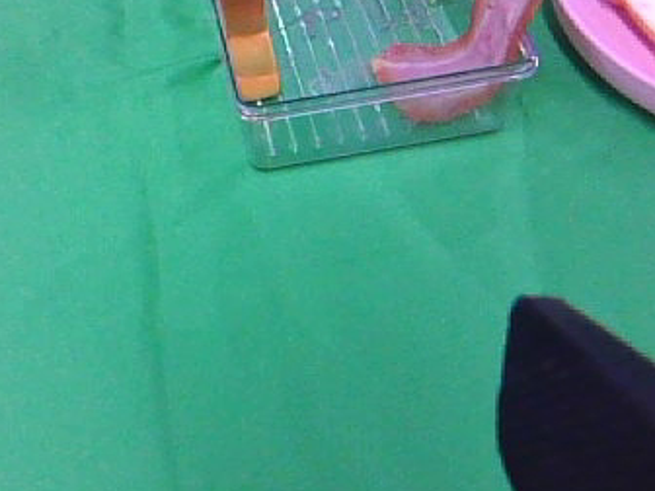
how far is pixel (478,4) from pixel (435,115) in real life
about 6cm
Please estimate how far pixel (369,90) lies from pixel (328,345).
about 11cm
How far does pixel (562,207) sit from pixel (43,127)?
about 24cm
